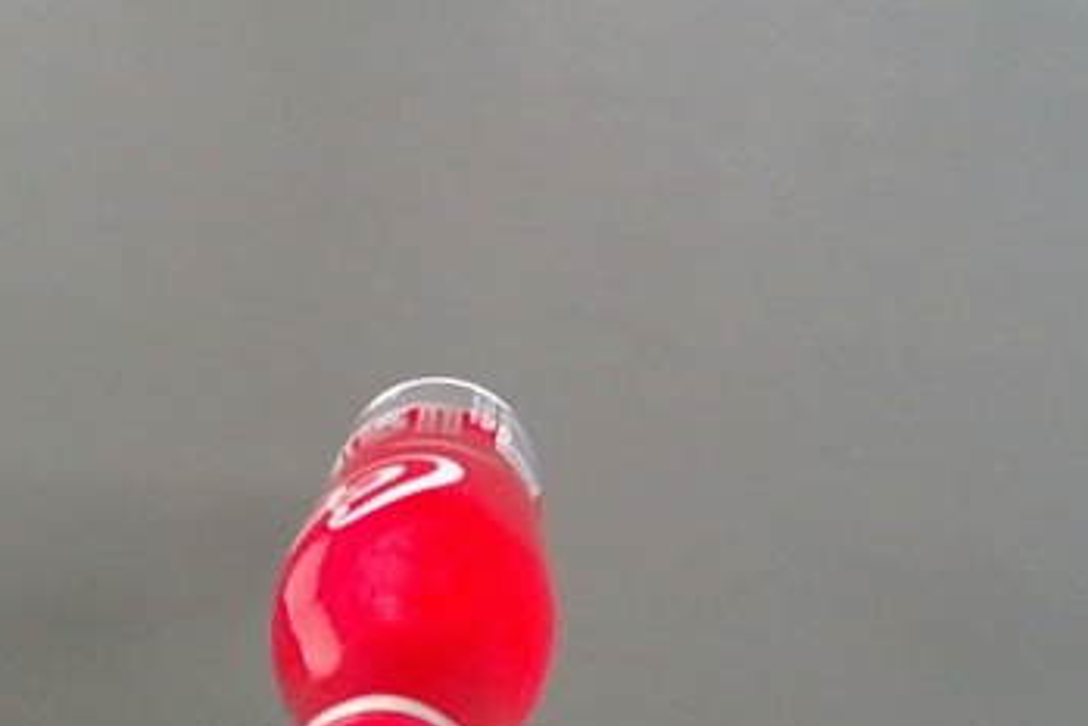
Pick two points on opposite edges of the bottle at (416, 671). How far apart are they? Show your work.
True size: about 4.6 cm
Opposite edges: (274, 668), (542, 675)
Size in pixels = sqrt((542 - 274)^2 + (675 - 668)^2) = 268 px
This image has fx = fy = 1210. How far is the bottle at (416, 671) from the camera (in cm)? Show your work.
Depth = focal length * true size / size in pixels = 1210 * 4.6 / 268 = 20.8 cm
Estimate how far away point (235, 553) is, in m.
0.666
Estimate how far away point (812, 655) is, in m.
0.689
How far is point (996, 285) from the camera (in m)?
0.653
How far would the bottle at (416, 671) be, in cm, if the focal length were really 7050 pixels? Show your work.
Depth = focal length * true size / size in pixels = 7050 * 4.6 / 268 = 121.0 cm
